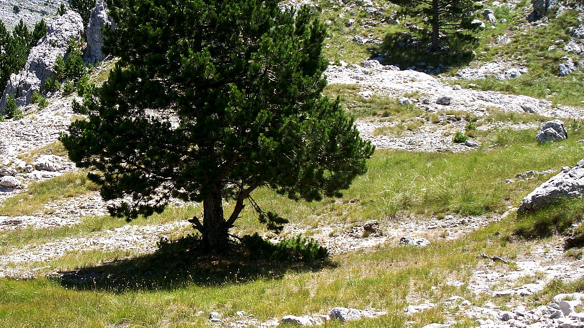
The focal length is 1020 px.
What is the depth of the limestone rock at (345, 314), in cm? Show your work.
Edge pixels: (328, 312), (362, 316)
True size ≈ 35.6 cm
Size in pixels = √((362 − 328)² + (316 − 312)²) = 34 px
Distance = focal length × true size / size in pixels = 1020 × 35.6 / 34 = 1068.0 cm
